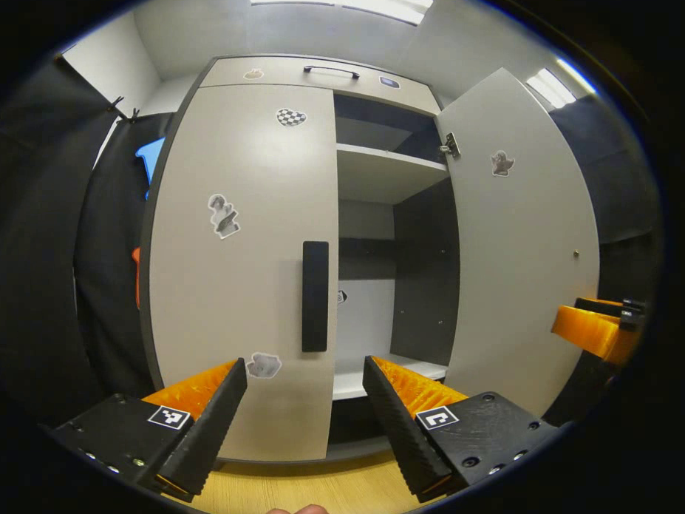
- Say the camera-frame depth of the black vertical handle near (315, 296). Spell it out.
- Twenty-six centimetres.
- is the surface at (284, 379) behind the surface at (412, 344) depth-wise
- No.
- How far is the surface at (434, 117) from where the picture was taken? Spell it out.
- Forty centimetres.
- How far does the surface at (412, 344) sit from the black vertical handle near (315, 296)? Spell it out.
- Forty-two centimetres.
